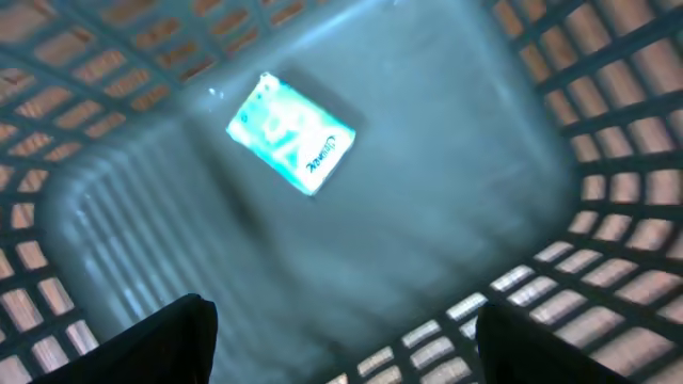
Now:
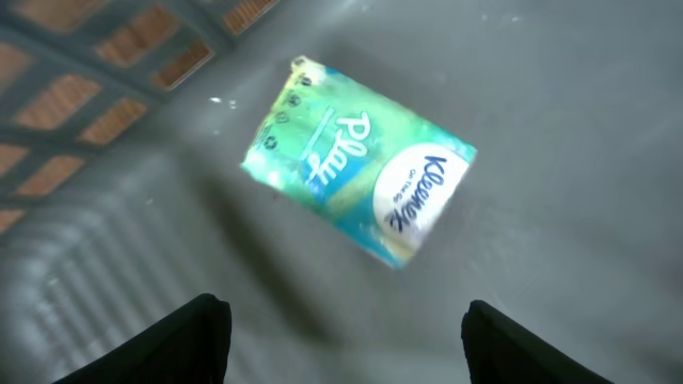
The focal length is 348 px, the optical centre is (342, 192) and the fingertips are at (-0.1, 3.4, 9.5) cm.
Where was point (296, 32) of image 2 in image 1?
[268, 55]
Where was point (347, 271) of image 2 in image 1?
[281, 197]
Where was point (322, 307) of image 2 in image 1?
[264, 220]
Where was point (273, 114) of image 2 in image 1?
[247, 103]
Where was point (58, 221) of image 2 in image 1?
[98, 155]
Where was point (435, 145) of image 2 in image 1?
[334, 128]
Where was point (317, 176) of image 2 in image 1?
[268, 140]
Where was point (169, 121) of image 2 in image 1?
[180, 100]
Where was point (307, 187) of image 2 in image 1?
[263, 145]
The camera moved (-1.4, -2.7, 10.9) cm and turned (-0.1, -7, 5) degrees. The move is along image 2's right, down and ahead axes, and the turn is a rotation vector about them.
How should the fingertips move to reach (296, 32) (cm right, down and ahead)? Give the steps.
In image 1: (268, 55)
Lens distortion: small
With the camera's turn undone = (268, 55) rotated by (0.1, 7, -5) degrees = (300, 62)
Disparity in y = 62 − 32 = 30 px
Pixels from centre = 62 − 192 = -130 px
Depth = (focal length × move down − pixels from centre × move ahead) / disparity = (348 × (-2.7) − (-130) × 10.9) / 30 = (-939.6 − (-1417)) / 30 = 477.4 / 30 = 15.9 cm
Right of the camera = (x − centre x) × depth / focal length = (296 − 342) × 15.9 / 348 = -2.1 cm
Down from the camera = (y − centre y) × depth / focal length = (32 − 192) × 15.9 / 348 = -7.3 cm
From the fingertips = (right, down, depth) − fingertips = (-2.1, -7.3, 15.9) − (-0.1, 3.4, 9.5) = (-2.0, -10.7, 6.4) cm
Is that point where the fingertips would close? no
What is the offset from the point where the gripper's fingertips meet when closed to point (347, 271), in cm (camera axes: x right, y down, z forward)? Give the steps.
In image 1: (281, 197)
Lens distortion: small
With the camera's turn undone = (281, 197) rotated by (0.1, 7, -5) degrees = (325, 200)
Disparity in y = 200 − 271 = -71 px
Pixels from centre = 200 − 192 = 8 px
Depth = (focal length × move down − pixels from centre × move ahead) / disparity = (348 × (-2.7) − 8 × 10.9) / (-71) = (-939.6 − 87.2) / (-71) = -1026.8 / (-71) = 14.5 cm
Right of the camera = (x − centre x) × depth / focal length = (347 − 342) × 14.5 / 348 = 0.2 cm
Down from the camera = (y − centre y) × depth / focal length = (271 − 192) × 14.5 / 348 = 3.3 cm
From the fingertips = (right, down, depth) − fingertips = (0.2, 3.3, 14.5) − (-0.1, 3.4, 9.5) = (0.3, -0.1, 5.0) cm
Is that point where the fingertips would close? no
